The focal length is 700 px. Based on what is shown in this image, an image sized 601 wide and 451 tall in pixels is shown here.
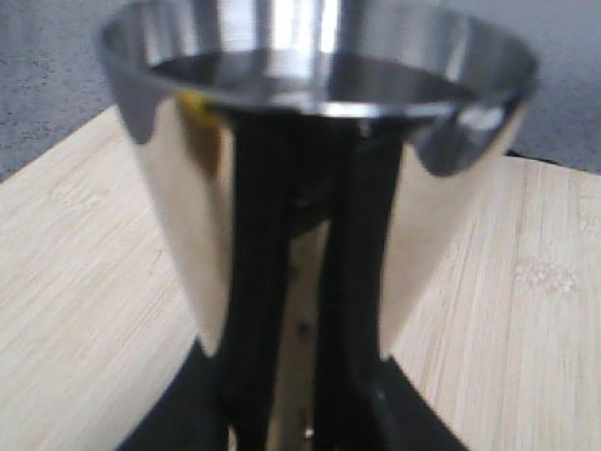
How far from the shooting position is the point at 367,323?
0.245 feet

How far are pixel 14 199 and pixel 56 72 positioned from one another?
153mm

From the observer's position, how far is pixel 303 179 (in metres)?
0.059

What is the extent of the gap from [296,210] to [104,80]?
333 millimetres

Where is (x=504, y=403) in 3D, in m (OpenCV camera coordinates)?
(0.054, 0.047, 0.192)

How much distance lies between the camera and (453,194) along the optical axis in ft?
0.226

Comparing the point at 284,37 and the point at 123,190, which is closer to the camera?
the point at 284,37

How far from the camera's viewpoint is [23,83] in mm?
356

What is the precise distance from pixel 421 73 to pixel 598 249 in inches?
6.98

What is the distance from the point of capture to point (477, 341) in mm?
209

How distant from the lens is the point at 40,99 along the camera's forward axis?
0.345 m

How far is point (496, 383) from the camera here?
0.647ft

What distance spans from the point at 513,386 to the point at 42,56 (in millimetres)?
309

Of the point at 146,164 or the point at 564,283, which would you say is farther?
the point at 564,283

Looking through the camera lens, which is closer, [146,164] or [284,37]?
[146,164]

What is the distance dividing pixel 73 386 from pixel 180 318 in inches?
1.39

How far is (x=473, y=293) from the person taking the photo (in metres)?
0.226

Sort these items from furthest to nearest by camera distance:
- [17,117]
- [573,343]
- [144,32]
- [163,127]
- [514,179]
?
[17,117]
[514,179]
[573,343]
[144,32]
[163,127]

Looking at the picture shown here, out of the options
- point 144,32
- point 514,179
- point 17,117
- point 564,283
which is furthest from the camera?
point 17,117

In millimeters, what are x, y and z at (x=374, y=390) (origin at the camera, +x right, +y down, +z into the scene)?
(9, 20, 86)

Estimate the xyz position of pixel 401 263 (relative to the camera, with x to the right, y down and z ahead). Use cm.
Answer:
(1.0, 0.4, 7.2)

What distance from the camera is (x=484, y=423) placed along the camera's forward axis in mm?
186
